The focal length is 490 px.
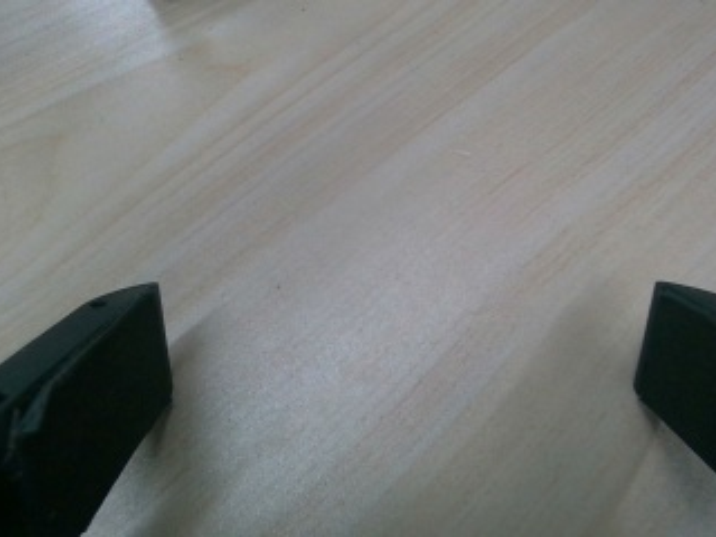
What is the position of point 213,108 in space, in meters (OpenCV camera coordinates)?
(-0.039, -0.044, 0.132)

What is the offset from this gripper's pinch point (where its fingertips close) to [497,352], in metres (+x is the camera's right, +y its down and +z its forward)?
(0.021, 0.010, -0.011)

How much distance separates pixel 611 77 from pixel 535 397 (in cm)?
9.7

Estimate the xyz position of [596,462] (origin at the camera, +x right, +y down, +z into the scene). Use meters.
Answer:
(0.046, 0.037, 0.093)

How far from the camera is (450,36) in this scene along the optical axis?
5.71 inches

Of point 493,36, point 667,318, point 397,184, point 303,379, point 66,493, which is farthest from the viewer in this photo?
point 493,36

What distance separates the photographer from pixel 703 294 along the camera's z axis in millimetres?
79

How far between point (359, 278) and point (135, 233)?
0.179 feet

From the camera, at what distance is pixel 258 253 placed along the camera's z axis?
0.113 metres

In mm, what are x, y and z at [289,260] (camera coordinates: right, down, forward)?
(-16, -2, 112)

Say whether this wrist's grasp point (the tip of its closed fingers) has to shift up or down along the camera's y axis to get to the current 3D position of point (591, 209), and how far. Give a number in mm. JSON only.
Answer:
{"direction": "up", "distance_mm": 22}

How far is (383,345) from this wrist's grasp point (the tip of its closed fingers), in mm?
14

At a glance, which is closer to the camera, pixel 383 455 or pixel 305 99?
pixel 383 455

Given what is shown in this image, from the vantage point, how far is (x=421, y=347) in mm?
103

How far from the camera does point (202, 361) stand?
10.1 cm

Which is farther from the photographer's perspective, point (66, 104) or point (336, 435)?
point (66, 104)

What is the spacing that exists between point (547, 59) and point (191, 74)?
0.103 metres

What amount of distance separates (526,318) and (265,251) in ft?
0.199

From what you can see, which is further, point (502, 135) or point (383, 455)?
point (502, 135)

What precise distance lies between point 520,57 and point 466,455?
0.368ft

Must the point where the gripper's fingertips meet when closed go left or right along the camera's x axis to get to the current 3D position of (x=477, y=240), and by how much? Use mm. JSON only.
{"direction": "right", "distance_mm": 19}

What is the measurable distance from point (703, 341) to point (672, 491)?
37 millimetres

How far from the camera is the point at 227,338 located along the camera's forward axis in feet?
0.340

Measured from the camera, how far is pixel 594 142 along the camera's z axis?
0.127 metres

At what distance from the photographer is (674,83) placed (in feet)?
0.449

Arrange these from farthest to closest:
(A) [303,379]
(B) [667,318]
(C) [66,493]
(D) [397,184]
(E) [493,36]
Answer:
(E) [493,36] → (D) [397,184] → (A) [303,379] → (B) [667,318] → (C) [66,493]

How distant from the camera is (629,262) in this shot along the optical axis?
0.367 ft
